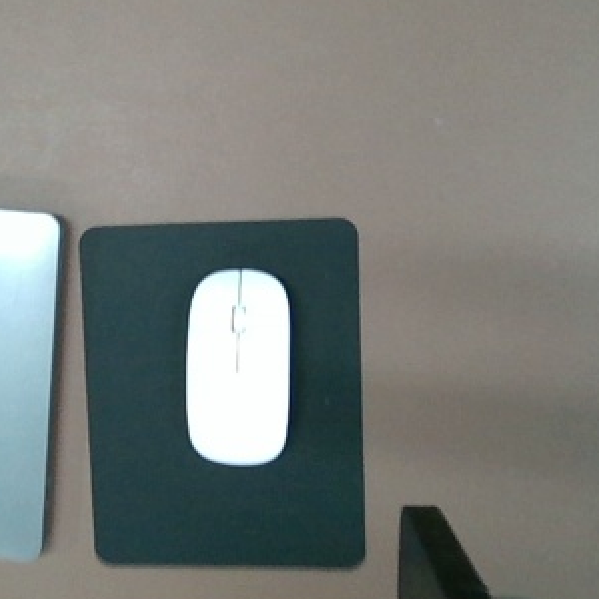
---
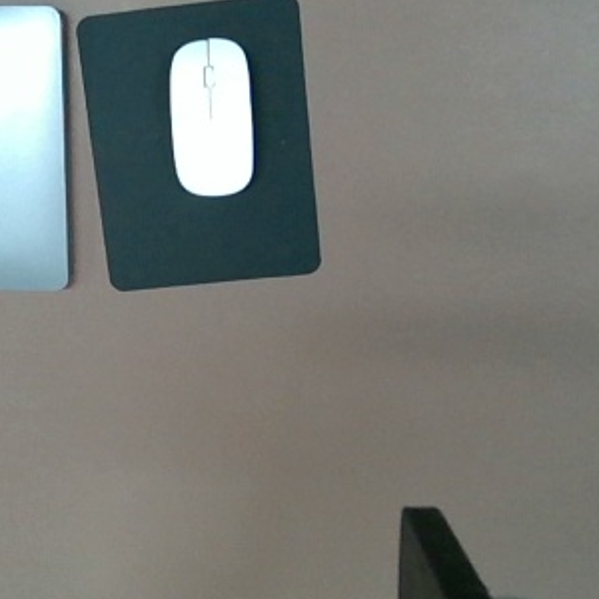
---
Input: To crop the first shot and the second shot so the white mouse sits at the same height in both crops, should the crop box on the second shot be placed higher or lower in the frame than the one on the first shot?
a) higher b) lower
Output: a)
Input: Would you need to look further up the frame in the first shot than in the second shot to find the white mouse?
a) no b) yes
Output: a)
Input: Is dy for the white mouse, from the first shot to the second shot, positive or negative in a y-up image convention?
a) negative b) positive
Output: b)
